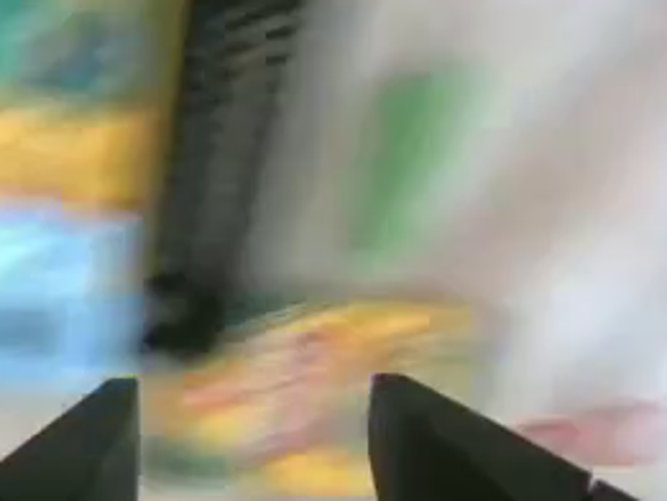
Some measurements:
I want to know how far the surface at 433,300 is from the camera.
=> Approx. 300 millimeters
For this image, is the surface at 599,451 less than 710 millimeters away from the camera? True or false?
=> True
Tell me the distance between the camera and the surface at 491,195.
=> Approx. 294 millimeters
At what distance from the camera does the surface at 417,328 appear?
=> Approx. 295 millimeters
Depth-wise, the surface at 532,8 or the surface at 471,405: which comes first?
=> The surface at 532,8
